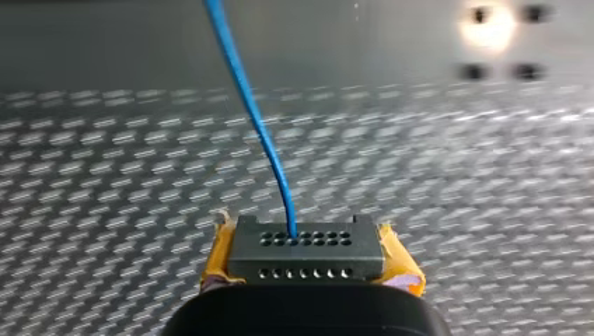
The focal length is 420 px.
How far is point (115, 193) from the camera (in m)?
0.275
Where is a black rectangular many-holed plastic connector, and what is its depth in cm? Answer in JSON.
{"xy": [332, 255], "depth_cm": 11.1}
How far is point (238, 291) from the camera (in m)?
0.082
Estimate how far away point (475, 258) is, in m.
0.284
